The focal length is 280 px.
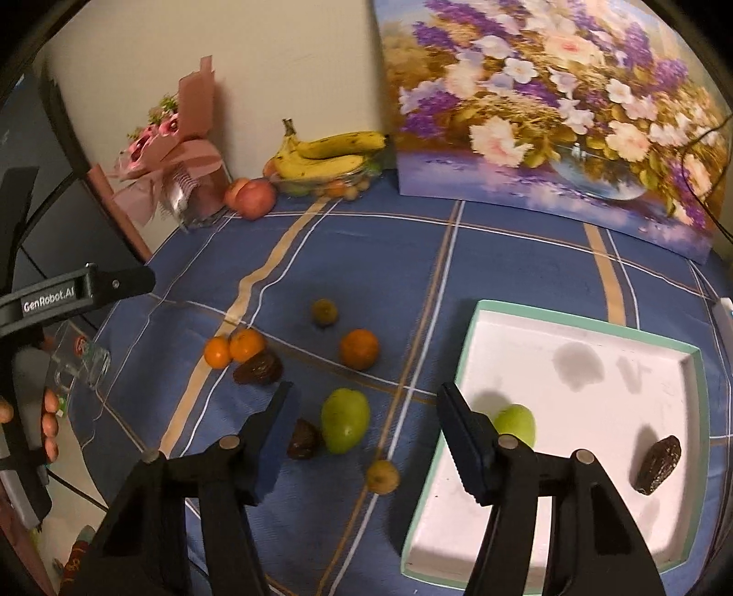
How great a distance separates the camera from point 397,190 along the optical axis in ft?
1.408

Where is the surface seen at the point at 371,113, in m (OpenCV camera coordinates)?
(0.011, -0.351, 0.401)

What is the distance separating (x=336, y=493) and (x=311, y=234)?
13.26 inches

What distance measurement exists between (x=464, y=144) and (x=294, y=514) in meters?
0.467

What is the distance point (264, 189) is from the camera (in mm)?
449

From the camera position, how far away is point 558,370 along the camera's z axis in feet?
0.677

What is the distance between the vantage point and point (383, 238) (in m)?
0.355

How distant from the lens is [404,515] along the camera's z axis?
0.564ft

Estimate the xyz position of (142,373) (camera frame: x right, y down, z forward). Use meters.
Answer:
(-0.324, 0.086, 0.309)

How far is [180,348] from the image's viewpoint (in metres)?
0.319

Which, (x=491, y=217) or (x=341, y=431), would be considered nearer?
(x=341, y=431)

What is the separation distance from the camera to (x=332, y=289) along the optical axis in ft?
1.053

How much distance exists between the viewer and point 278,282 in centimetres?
34.7

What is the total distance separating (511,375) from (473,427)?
0.546 ft

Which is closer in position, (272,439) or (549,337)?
(272,439)

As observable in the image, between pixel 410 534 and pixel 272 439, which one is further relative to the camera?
pixel 410 534

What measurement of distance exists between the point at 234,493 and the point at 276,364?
212 millimetres

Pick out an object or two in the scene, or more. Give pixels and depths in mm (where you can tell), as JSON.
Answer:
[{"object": "lone orange", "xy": [360, 350], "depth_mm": 241}, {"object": "flower painting", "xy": [550, 115], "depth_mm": 236}, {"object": "green fruit", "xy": [345, 420], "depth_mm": 199}, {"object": "tray date", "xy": [660, 464]}, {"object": "small yellowish fruit", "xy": [383, 477], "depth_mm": 177}, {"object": "pink bouquet", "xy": [172, 161], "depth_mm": 342}]
